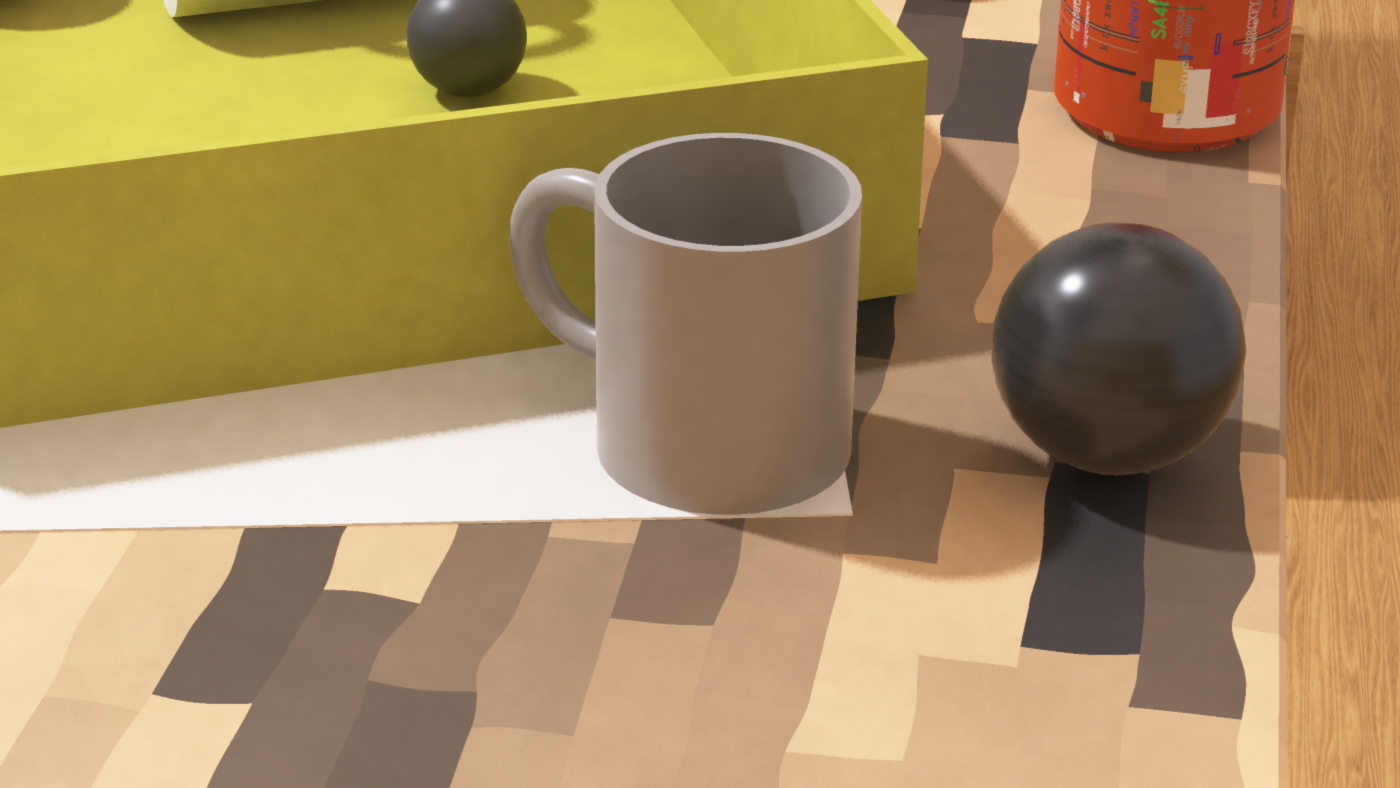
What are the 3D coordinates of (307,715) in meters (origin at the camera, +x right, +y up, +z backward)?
(-0.092, -0.075, -0.691)

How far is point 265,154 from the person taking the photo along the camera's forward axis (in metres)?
0.787

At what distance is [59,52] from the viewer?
3.321 feet

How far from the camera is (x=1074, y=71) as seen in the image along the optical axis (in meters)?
0.964

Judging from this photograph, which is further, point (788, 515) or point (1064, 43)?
point (1064, 43)

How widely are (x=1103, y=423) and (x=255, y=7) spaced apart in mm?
411

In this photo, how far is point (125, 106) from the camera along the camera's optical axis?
97.5 cm

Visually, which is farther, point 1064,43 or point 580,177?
point 1064,43

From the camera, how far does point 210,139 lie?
95.3cm

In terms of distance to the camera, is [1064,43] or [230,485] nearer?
[230,485]

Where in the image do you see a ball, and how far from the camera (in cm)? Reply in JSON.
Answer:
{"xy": [1118, 348], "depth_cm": 74.6}

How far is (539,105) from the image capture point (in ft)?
2.648

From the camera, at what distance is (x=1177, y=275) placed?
75.4 centimetres

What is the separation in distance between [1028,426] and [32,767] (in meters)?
0.269

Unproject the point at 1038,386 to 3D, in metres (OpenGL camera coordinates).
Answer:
(0.087, 0.002, -0.758)

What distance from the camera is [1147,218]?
3.018 feet

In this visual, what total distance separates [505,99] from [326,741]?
350 mm

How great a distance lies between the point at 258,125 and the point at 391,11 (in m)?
0.102
